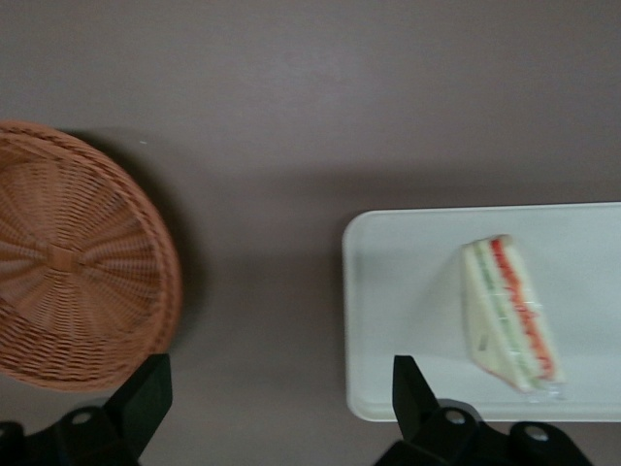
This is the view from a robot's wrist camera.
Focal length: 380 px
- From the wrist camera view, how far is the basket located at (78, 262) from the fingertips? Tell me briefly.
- It's 358 mm.
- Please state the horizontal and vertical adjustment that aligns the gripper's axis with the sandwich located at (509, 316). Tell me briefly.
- It's 198 mm right and 52 mm down.
